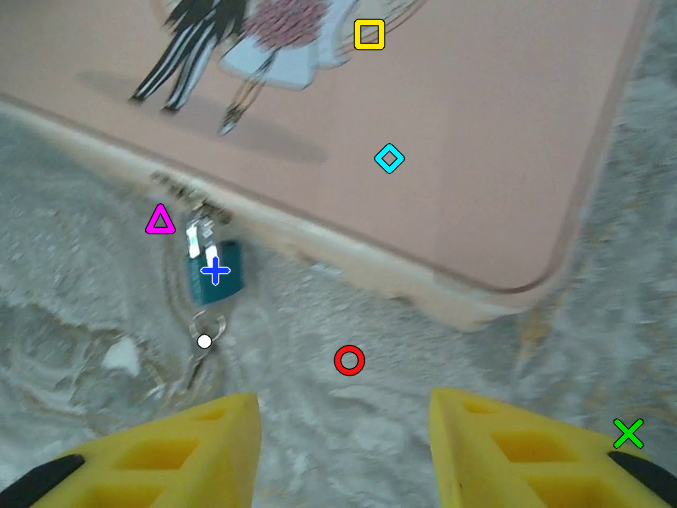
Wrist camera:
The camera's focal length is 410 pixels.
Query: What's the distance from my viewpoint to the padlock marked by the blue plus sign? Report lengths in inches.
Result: 7.4 inches
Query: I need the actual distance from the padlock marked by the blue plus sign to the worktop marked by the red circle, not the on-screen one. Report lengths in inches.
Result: 2.9 inches
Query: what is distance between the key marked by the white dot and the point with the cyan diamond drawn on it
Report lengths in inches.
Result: 5.3 inches
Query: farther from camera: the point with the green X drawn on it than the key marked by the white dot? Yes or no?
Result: no
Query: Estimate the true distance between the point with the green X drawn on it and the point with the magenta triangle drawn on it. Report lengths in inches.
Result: 9.6 inches
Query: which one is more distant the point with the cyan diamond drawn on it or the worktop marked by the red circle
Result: the worktop marked by the red circle
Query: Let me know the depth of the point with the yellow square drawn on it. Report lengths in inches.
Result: 5.4 inches
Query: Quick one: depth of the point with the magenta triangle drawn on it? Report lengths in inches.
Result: 9.1 inches
